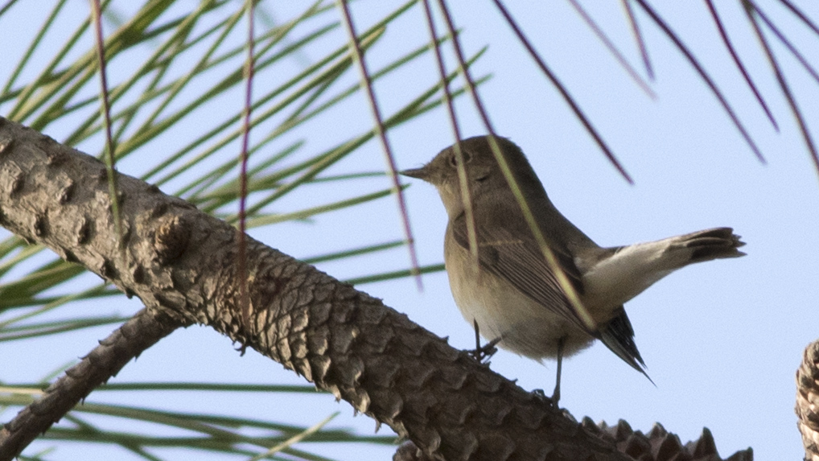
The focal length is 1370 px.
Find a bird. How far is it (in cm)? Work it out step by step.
Location: (528, 273)
Endpoints: (401, 172), (648, 378)
Apparent size = √((648 - 401)² + (378 - 172)²) = 322 px
Actual size ≈ 9.9 cm
Depth = focal length × actual size / apparent size = 1370 × 9.9 / 322 = 42.1 cm
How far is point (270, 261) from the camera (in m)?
0.257
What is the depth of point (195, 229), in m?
0.256
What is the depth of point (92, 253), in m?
0.259
